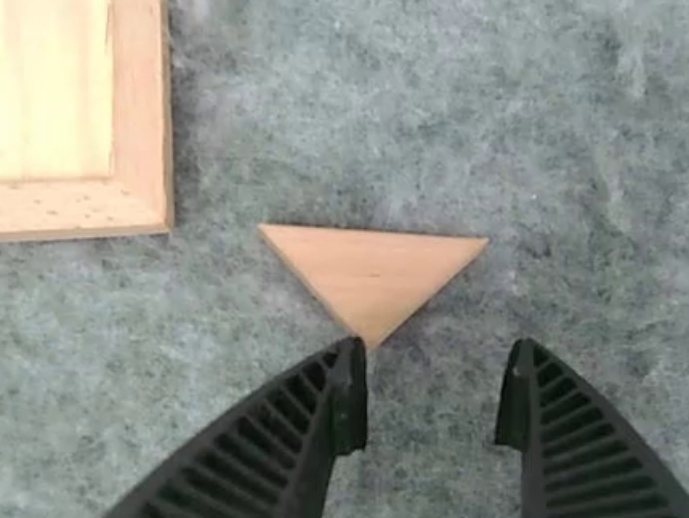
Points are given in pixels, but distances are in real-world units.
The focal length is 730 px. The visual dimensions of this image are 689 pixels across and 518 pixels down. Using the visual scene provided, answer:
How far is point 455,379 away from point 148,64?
0.306 ft

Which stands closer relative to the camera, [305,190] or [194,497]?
[194,497]

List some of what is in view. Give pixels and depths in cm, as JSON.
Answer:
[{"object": "tan triangle", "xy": [375, 276], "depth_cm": 15.0}]

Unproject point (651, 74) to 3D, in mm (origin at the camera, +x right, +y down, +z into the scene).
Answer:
(75, -45, 172)

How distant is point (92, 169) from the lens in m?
0.152

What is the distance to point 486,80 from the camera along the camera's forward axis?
6.65 inches

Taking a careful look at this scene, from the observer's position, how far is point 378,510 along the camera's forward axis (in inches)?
5.89

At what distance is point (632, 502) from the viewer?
93 millimetres

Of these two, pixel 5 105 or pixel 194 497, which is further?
pixel 5 105

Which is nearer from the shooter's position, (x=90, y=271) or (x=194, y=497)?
(x=194, y=497)

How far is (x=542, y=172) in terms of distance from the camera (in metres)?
0.166

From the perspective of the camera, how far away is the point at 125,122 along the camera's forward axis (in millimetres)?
153

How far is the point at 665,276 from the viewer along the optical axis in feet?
0.539

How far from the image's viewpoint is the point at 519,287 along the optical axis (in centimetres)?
16.1

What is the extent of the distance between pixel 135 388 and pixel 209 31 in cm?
8.0

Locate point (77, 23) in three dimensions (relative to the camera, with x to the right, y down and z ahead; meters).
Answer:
(-0.057, -0.050, 0.159)

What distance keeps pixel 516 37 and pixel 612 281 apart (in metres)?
0.062

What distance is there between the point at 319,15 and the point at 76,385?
0.096 metres
